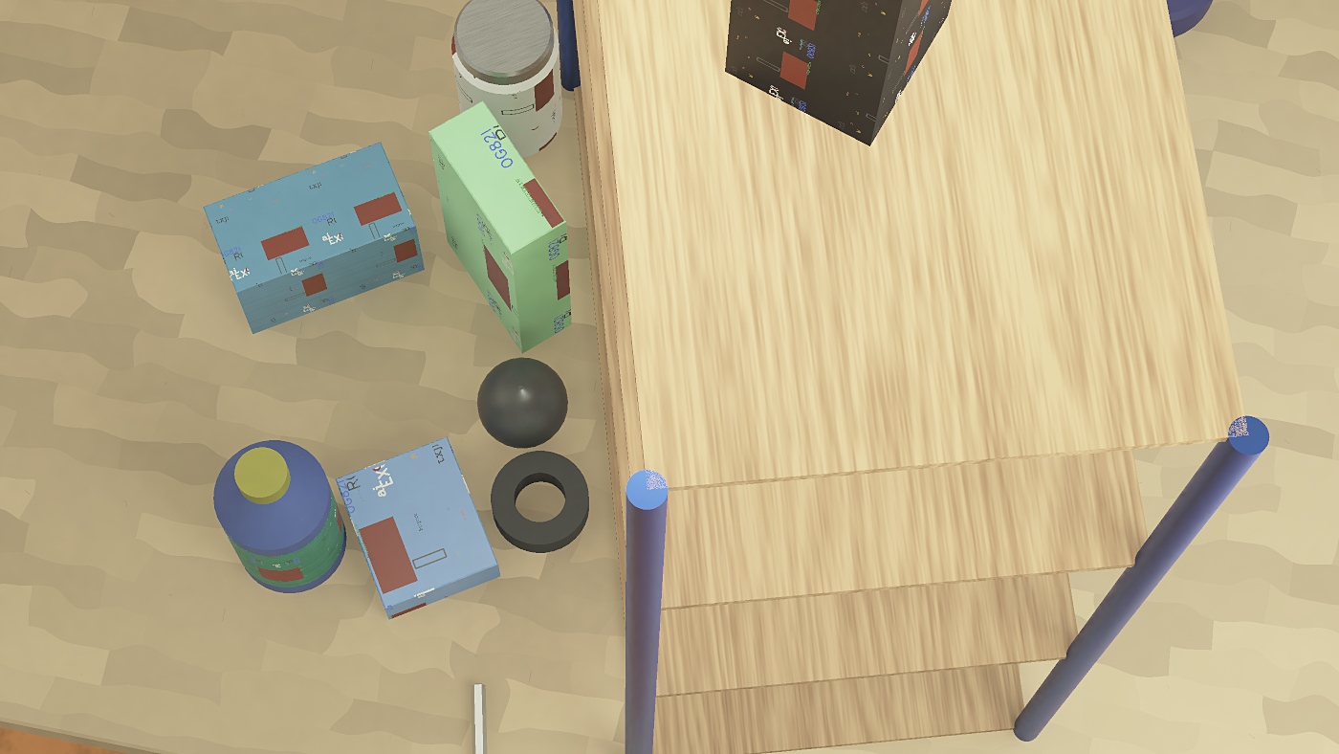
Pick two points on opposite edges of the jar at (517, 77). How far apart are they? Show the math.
Physical size ~ 6.5 cm
Opposite edges: (456, 81), (560, 75)
Apparent size = sqrt((560 - 456)**2 + (81 - 75)**2) = 104 px
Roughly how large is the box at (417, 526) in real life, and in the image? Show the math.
Physical size ~ 9.4 cm
Opposite edges: (391, 457), (445, 597)
Apparent size = sqrt((445 - 391)**2 + (597 - 457)**2) = 150 px
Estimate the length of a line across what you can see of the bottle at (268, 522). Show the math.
Physical size ~ 6.4 cm
Opposite edges: (231, 542), (331, 491)
Apparent size = sqrt((331 - 231)**2 + (542 - 491)**2) = 112 px
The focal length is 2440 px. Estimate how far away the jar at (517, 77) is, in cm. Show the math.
Distance from the camera = focal length * physical size / apparent size = 2440 * 6.5 / 104 = 152.5 cm
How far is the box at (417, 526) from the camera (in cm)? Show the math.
Distance from the camera = focal length * physical size / apparent size = 2440 * 9.4 / 150 = 152.9 cm
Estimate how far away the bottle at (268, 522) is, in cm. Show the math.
Distance from the camera = focal length * physical size / apparent size = 2440 * 6.4 / 112 = 139.4 cm
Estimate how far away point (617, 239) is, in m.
1.19
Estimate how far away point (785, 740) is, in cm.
147.9
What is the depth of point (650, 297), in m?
0.97
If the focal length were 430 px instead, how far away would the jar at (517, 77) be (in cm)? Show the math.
Distance from the camera = focal length * physical size / apparent size = 430 * 6.5 / 104 = 26.9 cm
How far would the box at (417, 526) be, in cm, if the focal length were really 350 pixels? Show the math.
Distance from the camera = focal length * physical size / apparent size = 350 * 9.4 / 150 = 21.9 cm
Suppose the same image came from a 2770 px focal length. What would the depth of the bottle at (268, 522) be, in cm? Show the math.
Distance from the camera = focal length * physical size / apparent size = 2770 * 6.4 / 112 = 158.3 cm
